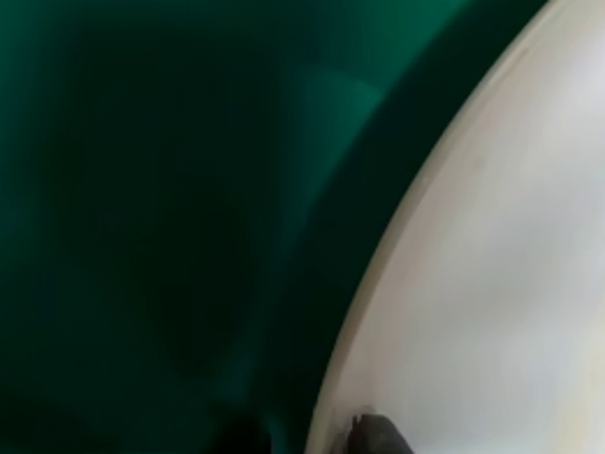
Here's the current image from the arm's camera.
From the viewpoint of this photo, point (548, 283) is 9 cm away.
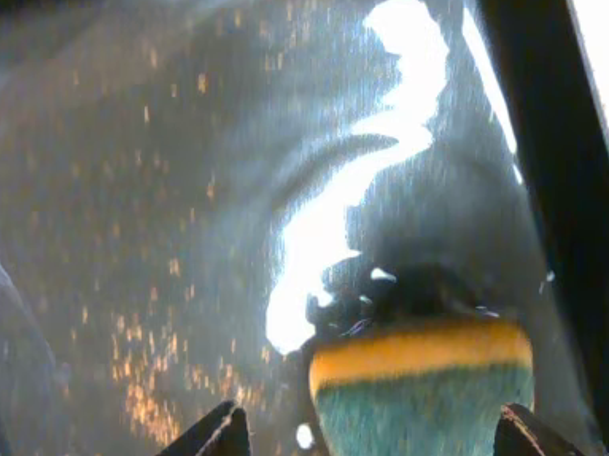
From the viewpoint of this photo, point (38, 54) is 16 cm away.
